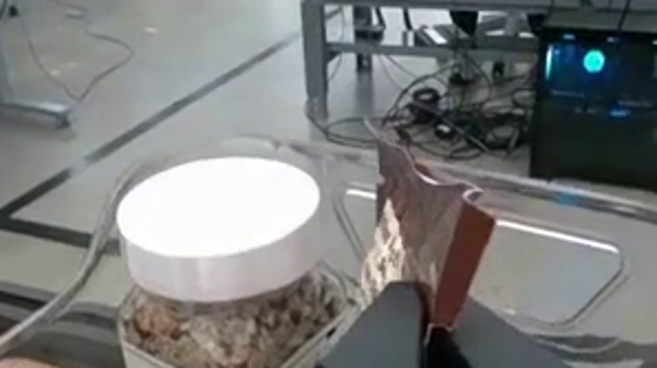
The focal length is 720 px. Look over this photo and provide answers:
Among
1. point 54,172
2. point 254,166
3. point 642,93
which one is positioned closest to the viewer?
point 254,166

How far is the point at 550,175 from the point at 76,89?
2.04 metres

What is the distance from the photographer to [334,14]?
9.316 ft

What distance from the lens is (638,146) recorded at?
6.732 ft

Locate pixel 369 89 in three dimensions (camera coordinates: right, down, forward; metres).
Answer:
(0.167, -0.382, 2.867)

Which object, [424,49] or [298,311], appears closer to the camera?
[298,311]

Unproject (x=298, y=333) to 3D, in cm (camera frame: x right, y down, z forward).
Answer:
(-0.6, 3.1, 14.8)

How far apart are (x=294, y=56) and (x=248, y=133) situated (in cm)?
86.2

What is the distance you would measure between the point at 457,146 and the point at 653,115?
0.63m

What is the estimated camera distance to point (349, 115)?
2.67 meters

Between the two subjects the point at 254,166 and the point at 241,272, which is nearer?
the point at 241,272

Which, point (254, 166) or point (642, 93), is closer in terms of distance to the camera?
point (254, 166)

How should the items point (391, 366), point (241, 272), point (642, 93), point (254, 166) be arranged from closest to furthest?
point (391, 366) → point (241, 272) → point (254, 166) → point (642, 93)

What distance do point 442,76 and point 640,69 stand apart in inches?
38.18

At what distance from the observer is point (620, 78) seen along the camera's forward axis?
2.00 meters

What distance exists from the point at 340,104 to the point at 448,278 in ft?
8.81

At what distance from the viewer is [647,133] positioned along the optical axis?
6.664ft

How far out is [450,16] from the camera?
8.620 ft

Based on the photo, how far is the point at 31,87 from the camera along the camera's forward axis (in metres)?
3.14

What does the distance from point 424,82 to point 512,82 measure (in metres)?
0.36

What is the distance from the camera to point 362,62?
123.17 inches

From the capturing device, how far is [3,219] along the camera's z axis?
209.9 centimetres

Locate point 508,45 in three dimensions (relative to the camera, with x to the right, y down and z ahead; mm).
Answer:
(608, -468, 2384)
